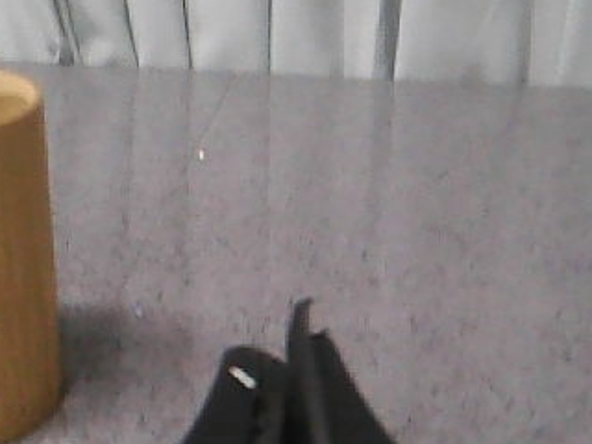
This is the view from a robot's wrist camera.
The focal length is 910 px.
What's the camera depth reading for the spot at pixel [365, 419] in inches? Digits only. 3.7
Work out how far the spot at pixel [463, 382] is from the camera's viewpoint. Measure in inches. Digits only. 15.5
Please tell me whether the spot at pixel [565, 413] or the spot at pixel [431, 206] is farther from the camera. spot at pixel [431, 206]
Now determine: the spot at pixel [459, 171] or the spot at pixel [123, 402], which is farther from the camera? spot at pixel [459, 171]
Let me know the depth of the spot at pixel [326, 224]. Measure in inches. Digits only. 20.7
